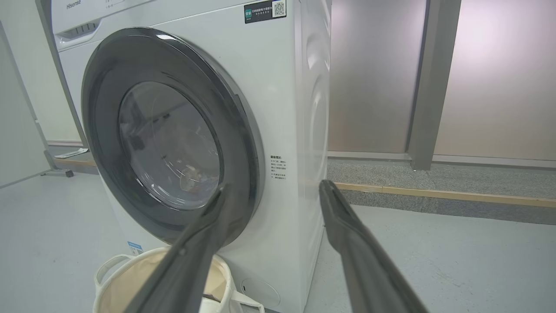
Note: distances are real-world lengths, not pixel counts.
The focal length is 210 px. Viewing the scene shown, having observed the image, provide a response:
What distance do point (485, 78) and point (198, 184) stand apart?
1387 mm

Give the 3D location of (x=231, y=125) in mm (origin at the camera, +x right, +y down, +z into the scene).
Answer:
(-80, -53, 380)

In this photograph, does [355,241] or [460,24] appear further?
[460,24]

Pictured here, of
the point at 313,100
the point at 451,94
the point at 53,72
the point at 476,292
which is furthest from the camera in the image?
the point at 53,72

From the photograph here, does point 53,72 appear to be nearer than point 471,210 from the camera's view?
No

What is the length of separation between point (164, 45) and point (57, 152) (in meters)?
2.336

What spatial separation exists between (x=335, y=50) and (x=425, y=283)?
1.114 meters

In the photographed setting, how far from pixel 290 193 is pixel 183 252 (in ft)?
1.191

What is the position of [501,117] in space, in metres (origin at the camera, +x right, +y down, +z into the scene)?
(1.151, -0.194, 1.036)

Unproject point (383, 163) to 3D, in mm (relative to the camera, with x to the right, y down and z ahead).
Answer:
(633, 49, 1257)

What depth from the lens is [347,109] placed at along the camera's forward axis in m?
1.254

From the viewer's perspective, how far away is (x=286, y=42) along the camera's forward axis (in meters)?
0.337

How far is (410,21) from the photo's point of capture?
1021 mm

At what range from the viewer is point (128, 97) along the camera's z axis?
49.7cm

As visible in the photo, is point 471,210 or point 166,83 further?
point 471,210

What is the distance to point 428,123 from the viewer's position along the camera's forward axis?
1081mm

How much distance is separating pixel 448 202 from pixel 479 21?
2.763 feet

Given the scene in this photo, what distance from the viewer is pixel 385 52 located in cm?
109.7

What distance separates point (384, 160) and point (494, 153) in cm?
56.2

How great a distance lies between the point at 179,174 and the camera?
0.605m

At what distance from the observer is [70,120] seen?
1.852 m

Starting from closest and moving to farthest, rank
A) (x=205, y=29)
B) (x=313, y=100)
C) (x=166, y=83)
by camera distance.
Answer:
(x=205, y=29)
(x=166, y=83)
(x=313, y=100)

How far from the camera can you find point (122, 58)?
0.423 meters
